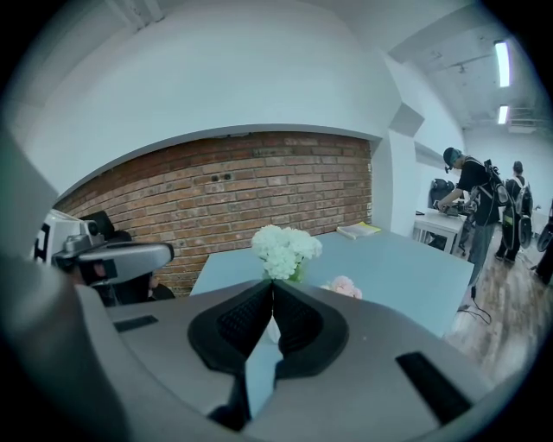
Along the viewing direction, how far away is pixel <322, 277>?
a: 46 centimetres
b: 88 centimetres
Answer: a
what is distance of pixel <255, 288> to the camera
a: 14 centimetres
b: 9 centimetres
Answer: b
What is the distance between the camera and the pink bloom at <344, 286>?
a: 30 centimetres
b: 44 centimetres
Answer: a
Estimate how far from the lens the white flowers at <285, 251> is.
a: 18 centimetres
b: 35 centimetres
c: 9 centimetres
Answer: a
